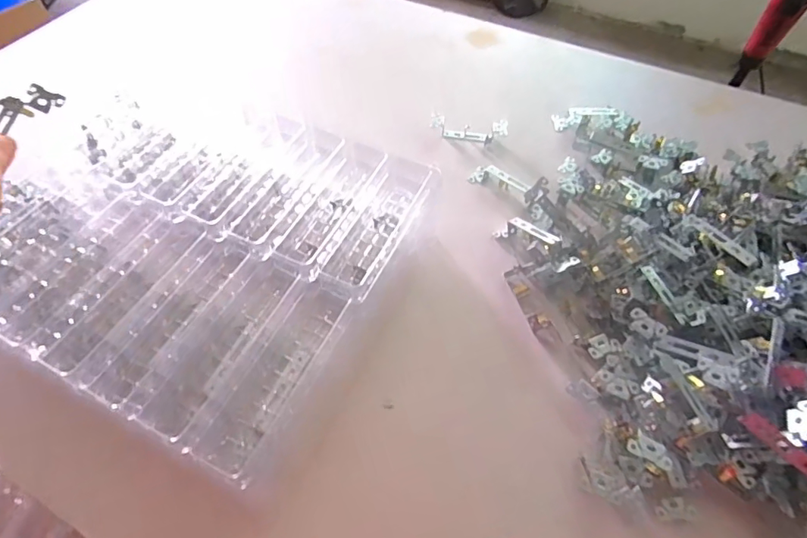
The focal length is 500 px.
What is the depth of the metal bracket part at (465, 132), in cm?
70.1
